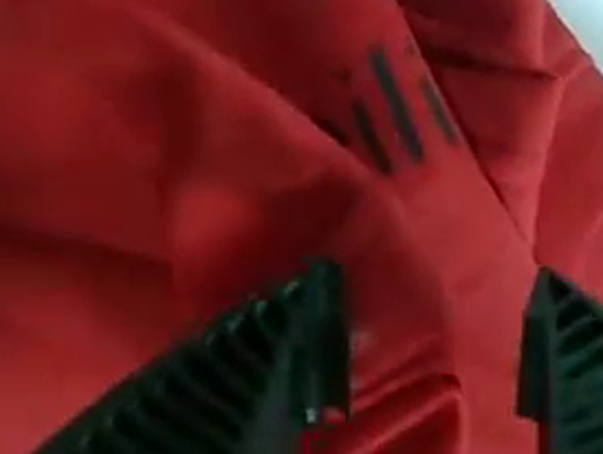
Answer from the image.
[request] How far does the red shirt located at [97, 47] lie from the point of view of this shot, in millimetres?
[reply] 144
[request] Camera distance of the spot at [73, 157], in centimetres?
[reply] 14.7
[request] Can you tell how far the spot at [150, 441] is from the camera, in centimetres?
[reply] 10.0
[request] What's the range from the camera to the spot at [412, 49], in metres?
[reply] 0.147
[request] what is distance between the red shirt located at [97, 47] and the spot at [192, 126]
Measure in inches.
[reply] 0.7
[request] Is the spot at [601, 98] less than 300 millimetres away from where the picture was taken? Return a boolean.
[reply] true
